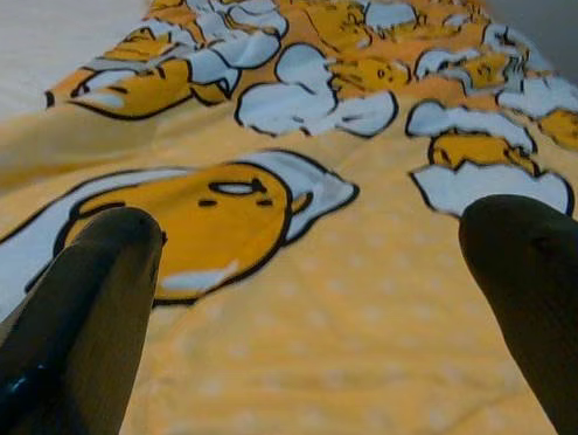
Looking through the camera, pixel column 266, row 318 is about 265 mm away.
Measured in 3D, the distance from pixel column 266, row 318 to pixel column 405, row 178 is 190 mm.
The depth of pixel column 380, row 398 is 234 mm.
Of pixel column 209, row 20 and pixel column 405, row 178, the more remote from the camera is pixel column 209, row 20.
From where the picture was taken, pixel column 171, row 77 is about 444 mm away.
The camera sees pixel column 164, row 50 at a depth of 562 mm.
